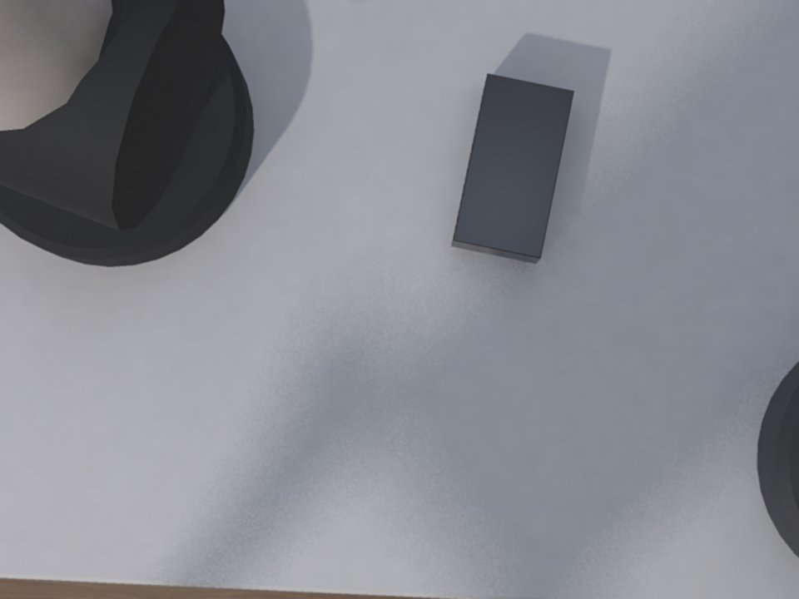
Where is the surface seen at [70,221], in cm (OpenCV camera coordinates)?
(-13.0, -3.1, 50.5)

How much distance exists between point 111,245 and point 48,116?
12.6 cm

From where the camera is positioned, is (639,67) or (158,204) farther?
(639,67)

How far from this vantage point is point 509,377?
53.4cm

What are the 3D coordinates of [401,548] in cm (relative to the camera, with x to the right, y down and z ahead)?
(0.1, 10.3, 52.9)

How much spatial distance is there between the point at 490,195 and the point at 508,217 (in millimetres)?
11

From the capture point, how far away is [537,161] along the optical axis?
52.1 cm

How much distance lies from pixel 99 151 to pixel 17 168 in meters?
0.032

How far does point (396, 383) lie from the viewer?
53.4 cm

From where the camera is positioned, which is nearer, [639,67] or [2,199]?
[2,199]

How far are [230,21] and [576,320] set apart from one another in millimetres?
195

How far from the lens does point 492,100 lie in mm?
523

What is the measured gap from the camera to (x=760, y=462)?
52.2 centimetres

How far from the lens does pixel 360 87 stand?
1.786 ft

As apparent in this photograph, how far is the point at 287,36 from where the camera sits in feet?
1.792

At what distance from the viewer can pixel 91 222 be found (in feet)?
1.656

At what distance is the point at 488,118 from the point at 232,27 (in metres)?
0.118

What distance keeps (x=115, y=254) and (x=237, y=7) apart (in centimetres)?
12.3

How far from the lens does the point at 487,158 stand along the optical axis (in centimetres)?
52.1

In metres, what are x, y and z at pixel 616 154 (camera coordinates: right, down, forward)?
(0.092, -0.062, 0.542)
